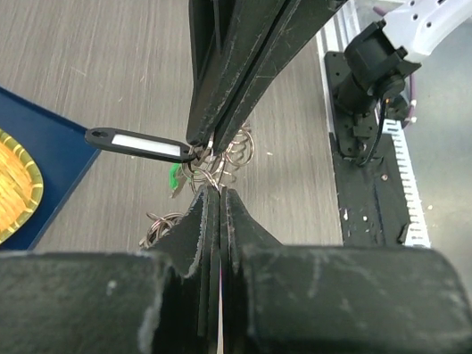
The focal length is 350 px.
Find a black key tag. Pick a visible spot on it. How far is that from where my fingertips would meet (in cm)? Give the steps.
Where the fingertips would meet: pixel (218, 193), depth ≈ 14.9 cm
Black key tag: pixel (107, 139), depth ≈ 15.2 cm
Ahead = object depth − fingertip depth = 15.2 − 14.9 = 0.3 cm
Right of the fingertips ≈ -4.8 cm
Down from the fingertips ≈ -2.3 cm
Distance = √(ahead² + right² + down²) = √(0.3² + (-4.8)² + (-2.3)²) = 5.3 cm
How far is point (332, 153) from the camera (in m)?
0.53
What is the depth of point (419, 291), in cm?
3.2
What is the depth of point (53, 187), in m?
0.45
